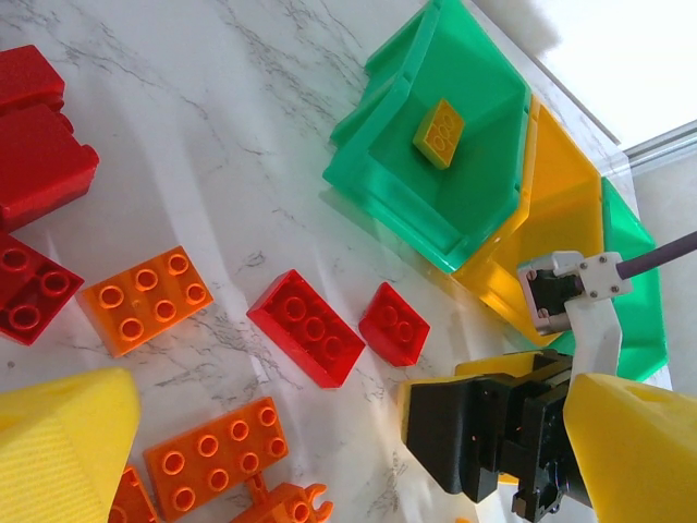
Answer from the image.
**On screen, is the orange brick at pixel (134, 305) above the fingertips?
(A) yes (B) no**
(A) yes

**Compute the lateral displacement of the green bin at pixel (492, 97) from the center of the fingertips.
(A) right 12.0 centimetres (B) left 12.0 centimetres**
(A) right 12.0 centimetres

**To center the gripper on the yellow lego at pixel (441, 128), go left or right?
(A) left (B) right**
(B) right

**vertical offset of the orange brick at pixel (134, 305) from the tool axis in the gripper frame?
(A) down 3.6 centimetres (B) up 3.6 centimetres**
(A) down 3.6 centimetres

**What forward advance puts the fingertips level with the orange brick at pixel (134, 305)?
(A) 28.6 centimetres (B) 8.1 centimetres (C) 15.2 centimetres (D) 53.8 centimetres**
(B) 8.1 centimetres

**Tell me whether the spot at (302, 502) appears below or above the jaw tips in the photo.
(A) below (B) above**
(A) below

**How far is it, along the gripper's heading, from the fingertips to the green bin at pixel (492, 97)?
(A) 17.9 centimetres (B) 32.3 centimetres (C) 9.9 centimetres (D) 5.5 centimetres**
(B) 32.3 centimetres

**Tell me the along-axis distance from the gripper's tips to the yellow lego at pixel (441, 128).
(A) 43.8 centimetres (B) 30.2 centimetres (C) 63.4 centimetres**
(B) 30.2 centimetres

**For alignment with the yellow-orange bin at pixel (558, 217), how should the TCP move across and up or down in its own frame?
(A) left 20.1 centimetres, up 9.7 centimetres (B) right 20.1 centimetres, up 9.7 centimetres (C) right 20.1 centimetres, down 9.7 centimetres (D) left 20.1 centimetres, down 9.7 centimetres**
(C) right 20.1 centimetres, down 9.7 centimetres

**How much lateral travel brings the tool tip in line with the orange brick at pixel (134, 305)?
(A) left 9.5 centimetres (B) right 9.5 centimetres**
(A) left 9.5 centimetres

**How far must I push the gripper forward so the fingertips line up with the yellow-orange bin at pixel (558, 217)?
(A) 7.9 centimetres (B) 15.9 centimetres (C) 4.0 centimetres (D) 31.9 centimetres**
(D) 31.9 centimetres

